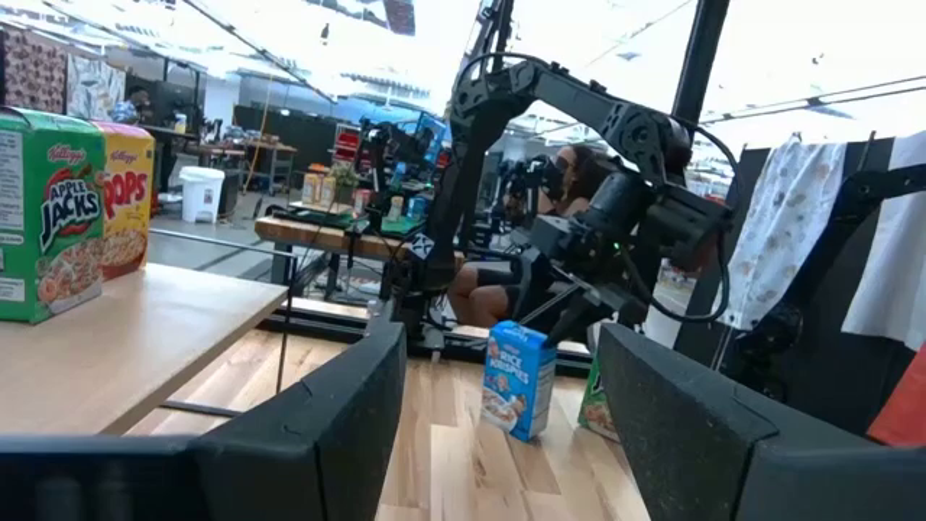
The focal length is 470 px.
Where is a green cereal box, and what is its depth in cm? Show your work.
Position in the image: (52, 157)
Opposite edges: (52, 115), (52, 314)
Size in the image = 314 − 115 = 199 px
Actual size ≈ 12.6 cm
Distance from the camera = focal length × actual size / size in the image = 470 × 12.6 / 199 = 29.8 cm
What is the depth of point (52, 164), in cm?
28.3
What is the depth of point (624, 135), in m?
0.508
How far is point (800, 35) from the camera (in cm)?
359.0
